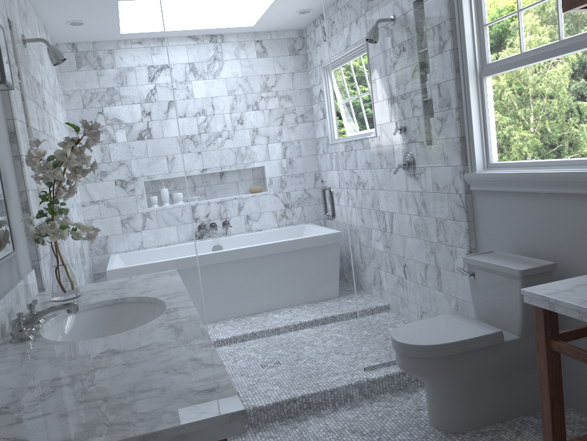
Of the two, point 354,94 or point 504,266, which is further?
point 354,94

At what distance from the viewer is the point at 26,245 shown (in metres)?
2.43

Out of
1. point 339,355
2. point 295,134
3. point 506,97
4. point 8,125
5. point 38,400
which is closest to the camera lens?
point 38,400

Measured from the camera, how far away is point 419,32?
21.5 feet

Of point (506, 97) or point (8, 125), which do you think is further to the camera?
point (506, 97)

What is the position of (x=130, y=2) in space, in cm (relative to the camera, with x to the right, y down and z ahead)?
(-221, -296, 738)

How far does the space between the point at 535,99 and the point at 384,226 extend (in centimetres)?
942

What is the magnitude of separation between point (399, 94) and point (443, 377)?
14.9 ft

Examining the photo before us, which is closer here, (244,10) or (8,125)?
(8,125)

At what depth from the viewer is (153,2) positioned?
7.42 m

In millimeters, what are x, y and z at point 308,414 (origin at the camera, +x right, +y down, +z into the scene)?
(77, 1014, 2851)

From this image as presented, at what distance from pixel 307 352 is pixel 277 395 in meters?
2.18

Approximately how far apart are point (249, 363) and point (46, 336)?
3193mm

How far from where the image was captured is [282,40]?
25.4 feet

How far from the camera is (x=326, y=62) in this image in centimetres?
736

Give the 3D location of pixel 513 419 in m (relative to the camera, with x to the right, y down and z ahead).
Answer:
(1.03, 0.93, 2.56)

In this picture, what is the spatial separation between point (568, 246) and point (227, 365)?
3287mm

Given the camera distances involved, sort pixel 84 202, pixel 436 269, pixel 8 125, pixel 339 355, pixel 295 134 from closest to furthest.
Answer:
1. pixel 8 125
2. pixel 339 355
3. pixel 436 269
4. pixel 84 202
5. pixel 295 134

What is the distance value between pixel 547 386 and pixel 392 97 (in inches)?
193

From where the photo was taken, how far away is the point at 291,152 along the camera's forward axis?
715cm

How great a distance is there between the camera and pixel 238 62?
7.46m

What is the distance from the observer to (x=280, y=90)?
744cm

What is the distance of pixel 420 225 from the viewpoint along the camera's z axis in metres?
5.80
